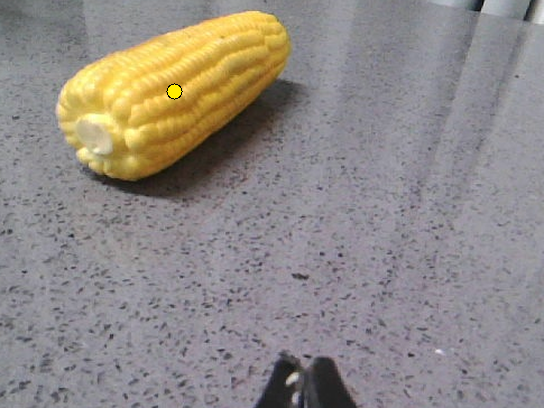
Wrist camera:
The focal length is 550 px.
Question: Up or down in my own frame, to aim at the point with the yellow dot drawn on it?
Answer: Up.

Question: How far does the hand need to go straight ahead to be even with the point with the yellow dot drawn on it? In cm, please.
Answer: 13.4cm.

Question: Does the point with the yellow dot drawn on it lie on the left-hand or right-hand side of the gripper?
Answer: Left.

